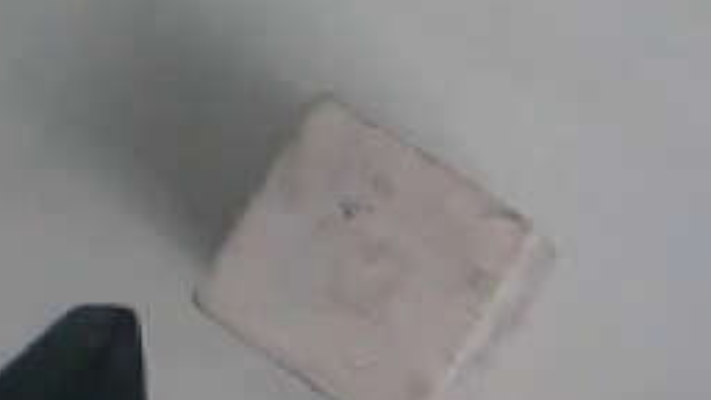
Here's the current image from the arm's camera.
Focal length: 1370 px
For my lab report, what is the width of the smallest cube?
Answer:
~43 millimetres.
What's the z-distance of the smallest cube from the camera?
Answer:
~205 millimetres.
